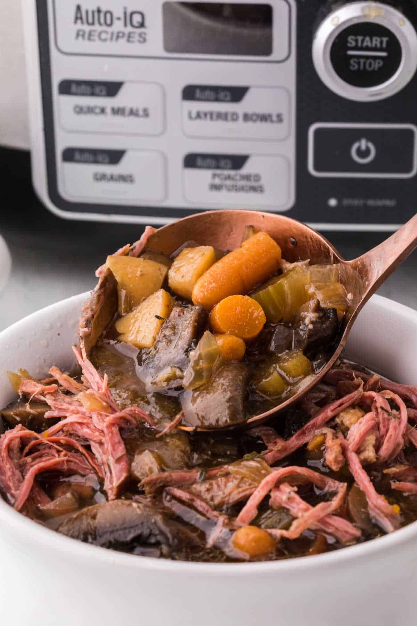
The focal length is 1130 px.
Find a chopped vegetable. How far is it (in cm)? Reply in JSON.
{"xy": [238, 271], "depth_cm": 40.4}
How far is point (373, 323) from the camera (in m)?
0.432
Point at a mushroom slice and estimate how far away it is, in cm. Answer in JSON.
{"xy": [122, 526], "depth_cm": 34.2}
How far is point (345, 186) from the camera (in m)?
0.463
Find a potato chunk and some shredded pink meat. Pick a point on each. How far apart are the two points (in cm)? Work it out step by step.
Potato chunk: at (135, 279), depth ≈ 41.4 cm
Shredded pink meat: at (294, 479), depth ≈ 36.2 cm
Difference in the image plane ≈ 8.5 cm
Depth difference = 41.4 - 36.2 = 5.2 cm
Straight-line distance = √(difference in the image plane² + depth difference²) = √(8.5² + 5.2²) = 10.0 cm
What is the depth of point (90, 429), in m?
0.378
